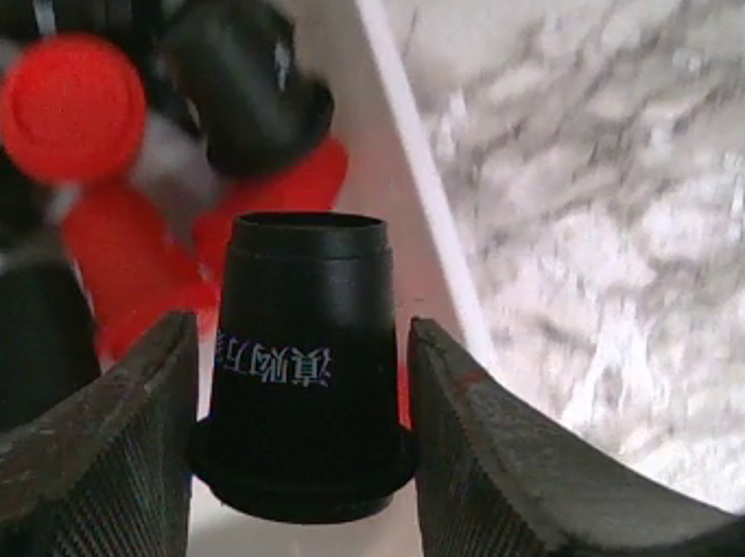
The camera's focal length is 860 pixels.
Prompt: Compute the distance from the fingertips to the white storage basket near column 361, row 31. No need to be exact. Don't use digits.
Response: Eight centimetres.

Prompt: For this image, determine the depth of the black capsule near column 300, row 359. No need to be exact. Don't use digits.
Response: Twelve centimetres.

